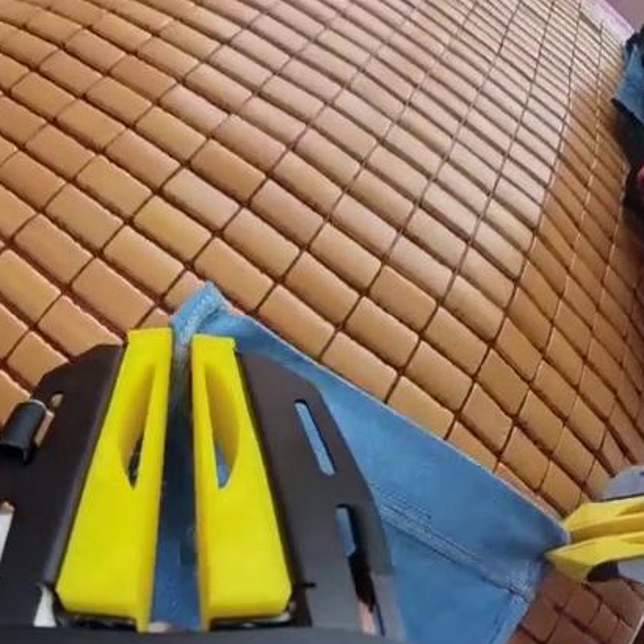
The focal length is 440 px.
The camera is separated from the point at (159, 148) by 240 mm.
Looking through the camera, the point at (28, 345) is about 188 mm away.
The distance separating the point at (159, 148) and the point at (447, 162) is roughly 200 mm.
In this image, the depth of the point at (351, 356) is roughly 245 mm.
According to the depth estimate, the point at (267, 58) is 286 mm from the camera.
